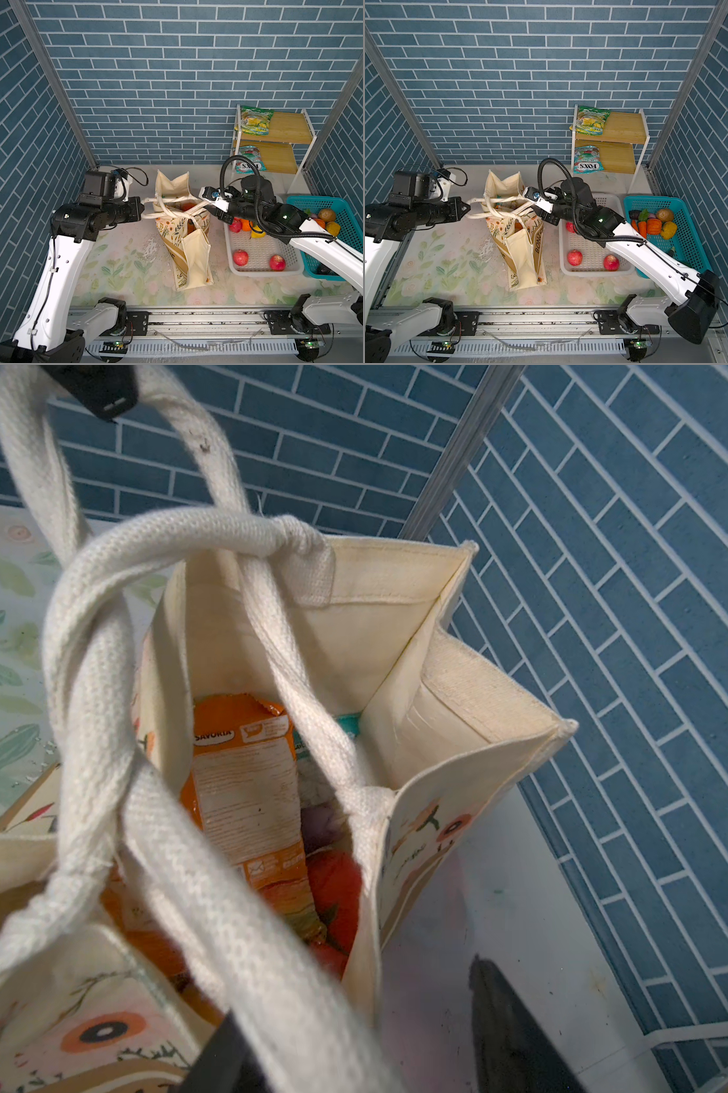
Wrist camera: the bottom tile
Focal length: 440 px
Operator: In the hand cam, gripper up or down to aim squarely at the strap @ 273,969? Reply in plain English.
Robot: In my own camera frame, to point at the strap @ 273,969 I have to go up.
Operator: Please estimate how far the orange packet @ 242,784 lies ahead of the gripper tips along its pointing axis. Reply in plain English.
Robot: Projected onto the approach axis, the distance from the fingertips to the orange packet @ 242,784 comes to 14.7 centimeters.
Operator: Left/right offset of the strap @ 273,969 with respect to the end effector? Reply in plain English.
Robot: The horizontal offset in the image from the tool tip to the strap @ 273,969 is 1.5 centimeters to the left.
